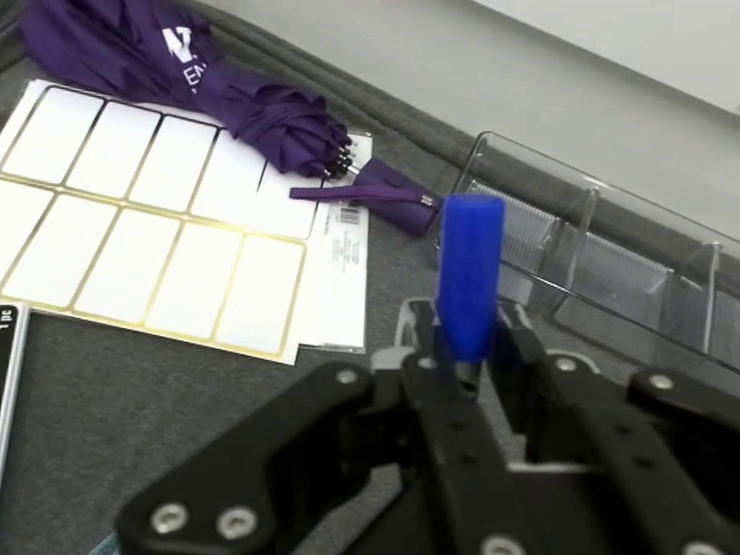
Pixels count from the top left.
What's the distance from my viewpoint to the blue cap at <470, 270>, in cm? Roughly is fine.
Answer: 16 centimetres
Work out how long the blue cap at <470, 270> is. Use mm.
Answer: 47 millimetres
